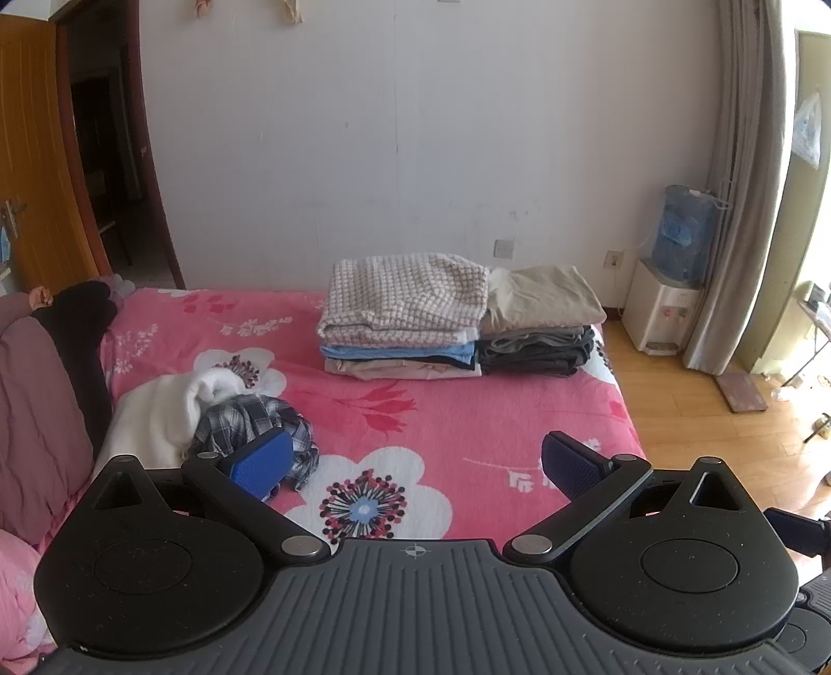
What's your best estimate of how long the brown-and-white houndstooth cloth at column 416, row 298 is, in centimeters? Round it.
Looks like 28 centimeters.
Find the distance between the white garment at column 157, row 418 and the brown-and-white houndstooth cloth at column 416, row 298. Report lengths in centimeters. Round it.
They're about 47 centimeters apart.
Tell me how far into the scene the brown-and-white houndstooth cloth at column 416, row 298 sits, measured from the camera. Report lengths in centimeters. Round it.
64 centimeters, roughly.
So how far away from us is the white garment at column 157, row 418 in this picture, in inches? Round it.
Close to 20 inches.
